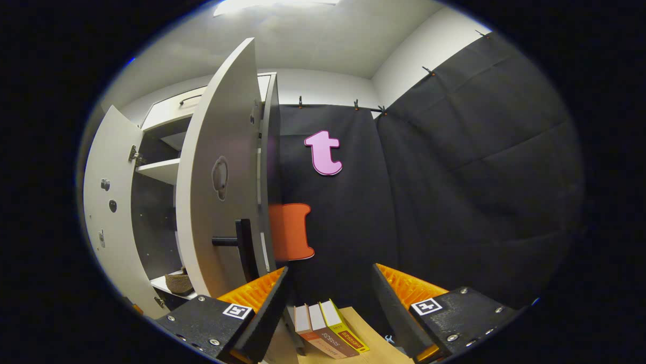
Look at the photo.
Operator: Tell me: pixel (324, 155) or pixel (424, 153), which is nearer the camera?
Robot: pixel (424, 153)
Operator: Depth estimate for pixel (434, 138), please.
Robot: 57.4 centimeters
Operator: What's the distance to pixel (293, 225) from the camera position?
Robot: 72.7 centimeters
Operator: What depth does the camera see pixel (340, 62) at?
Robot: 142.9 centimeters
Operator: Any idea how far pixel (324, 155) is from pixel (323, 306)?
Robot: 73.7 centimeters
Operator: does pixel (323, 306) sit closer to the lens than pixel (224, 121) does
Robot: no
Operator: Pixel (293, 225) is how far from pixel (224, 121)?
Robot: 62.6 centimeters
